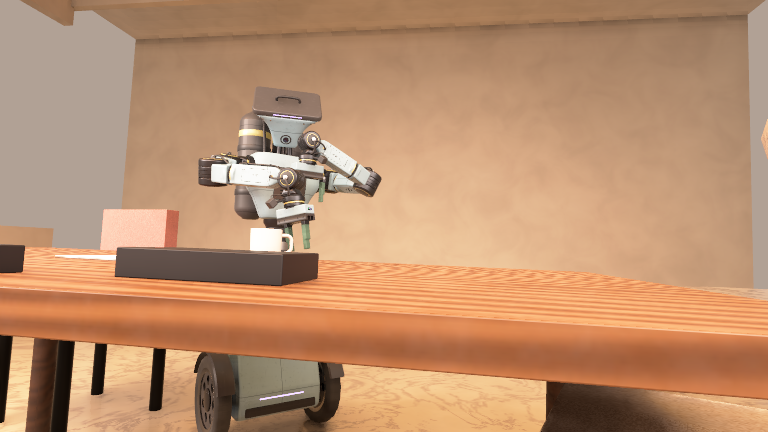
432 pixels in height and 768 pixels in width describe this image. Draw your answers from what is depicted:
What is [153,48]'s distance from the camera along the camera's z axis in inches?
205.87

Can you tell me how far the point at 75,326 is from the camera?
1.282 ft

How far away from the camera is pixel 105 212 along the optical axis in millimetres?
2243

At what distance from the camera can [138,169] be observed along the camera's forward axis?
513.3 cm

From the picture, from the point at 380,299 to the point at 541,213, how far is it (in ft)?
13.995

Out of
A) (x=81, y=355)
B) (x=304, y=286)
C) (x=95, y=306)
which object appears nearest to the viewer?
(x=95, y=306)

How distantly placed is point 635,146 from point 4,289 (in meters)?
4.862

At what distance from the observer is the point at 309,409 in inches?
77.99

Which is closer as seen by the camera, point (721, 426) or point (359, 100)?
point (721, 426)

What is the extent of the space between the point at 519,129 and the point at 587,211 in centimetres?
105.9

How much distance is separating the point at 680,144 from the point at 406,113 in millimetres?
2697

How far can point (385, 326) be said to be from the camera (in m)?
0.348

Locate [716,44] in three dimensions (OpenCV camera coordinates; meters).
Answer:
(3.232, -1.667, 4.250)

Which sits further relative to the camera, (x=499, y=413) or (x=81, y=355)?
(x=81, y=355)

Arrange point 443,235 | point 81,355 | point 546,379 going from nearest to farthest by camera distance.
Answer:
point 546,379
point 81,355
point 443,235

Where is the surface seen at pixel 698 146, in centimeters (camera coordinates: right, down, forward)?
(302.4, -66.8, 420.4)

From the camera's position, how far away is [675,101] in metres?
4.268

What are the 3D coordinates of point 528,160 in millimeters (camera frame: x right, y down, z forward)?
(1468, -564, 4443)

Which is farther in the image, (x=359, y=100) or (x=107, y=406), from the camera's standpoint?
(x=359, y=100)

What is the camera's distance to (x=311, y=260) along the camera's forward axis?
615 mm

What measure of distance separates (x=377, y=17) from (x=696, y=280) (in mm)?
4049

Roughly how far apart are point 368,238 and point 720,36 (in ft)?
13.078

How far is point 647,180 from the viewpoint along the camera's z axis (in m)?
4.251
